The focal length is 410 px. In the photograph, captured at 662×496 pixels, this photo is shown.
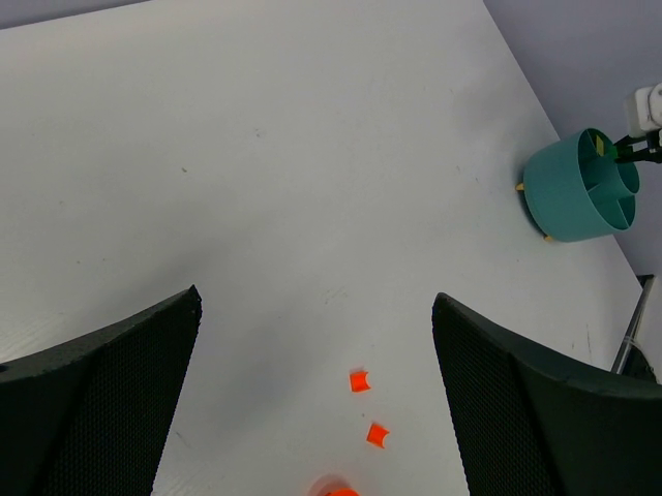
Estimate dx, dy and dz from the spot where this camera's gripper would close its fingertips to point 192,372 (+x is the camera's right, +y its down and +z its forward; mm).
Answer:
(-98, 75, 156)

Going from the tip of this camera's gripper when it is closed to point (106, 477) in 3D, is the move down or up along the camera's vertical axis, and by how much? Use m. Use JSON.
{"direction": "down", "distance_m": 0.033}

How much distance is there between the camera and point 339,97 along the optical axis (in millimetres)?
446

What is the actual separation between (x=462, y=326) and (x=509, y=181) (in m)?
0.535

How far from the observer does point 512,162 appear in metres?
0.599

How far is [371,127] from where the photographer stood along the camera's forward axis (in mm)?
462

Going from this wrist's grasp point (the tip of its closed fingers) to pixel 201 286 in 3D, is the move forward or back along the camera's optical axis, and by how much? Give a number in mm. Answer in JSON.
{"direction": "forward", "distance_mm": 173}

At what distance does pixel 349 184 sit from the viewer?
426mm

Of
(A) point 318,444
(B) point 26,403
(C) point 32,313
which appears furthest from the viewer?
(A) point 318,444

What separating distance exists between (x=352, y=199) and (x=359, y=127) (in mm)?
89

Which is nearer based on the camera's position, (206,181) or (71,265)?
(71,265)

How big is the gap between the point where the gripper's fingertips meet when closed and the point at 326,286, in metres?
0.235

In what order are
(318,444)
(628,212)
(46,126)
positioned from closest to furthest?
(46,126)
(318,444)
(628,212)

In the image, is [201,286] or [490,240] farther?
[490,240]

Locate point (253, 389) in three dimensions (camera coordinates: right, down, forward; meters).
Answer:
(-0.061, 0.112, 0.327)

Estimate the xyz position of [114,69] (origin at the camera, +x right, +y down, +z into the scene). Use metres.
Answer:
(-0.174, -0.147, 0.324)

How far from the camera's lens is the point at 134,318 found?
0.113 meters

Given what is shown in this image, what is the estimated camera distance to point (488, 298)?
50.4 centimetres

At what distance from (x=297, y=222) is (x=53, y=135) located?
0.202m

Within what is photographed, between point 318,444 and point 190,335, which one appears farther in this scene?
point 318,444

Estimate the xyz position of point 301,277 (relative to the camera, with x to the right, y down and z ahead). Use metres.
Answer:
(-0.026, 0.025, 0.372)

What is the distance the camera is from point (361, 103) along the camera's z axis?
46.1cm

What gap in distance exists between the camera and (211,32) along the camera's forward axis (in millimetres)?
379

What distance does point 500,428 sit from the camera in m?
0.088

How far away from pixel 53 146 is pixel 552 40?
2.383 feet

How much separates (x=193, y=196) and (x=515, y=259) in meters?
0.428

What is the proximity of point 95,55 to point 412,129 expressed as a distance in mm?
339
